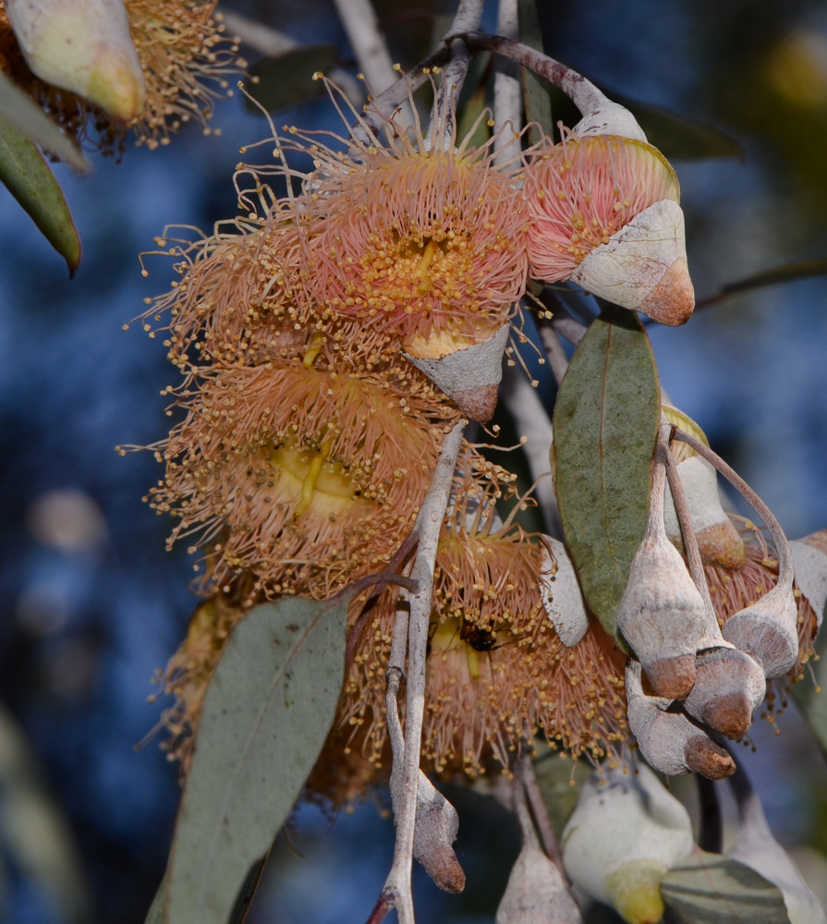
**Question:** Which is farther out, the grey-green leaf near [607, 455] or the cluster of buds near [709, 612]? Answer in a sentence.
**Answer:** Of the grey-green leaf near [607, 455] and the cluster of buds near [709, 612], the camera is farther from the grey-green leaf.

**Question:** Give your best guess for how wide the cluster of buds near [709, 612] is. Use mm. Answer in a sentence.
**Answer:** The cluster of buds near [709, 612] is approximately 29 mm in width.

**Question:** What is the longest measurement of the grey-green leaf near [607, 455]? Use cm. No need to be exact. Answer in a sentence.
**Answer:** Measured end to end, the grey-green leaf near [607, 455] is approximately 5 cm.

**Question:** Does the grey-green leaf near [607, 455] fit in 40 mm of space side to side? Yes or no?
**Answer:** yes

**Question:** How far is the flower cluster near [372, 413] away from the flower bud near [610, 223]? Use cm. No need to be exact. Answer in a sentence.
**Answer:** The estimated distance from the flower bud near [610, 223] to the flower cluster near [372, 413] is 6 cm.

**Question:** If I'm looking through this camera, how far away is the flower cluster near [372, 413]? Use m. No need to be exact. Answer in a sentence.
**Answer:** The flower cluster near [372, 413] lies at roughly 0.28 m from the camera.

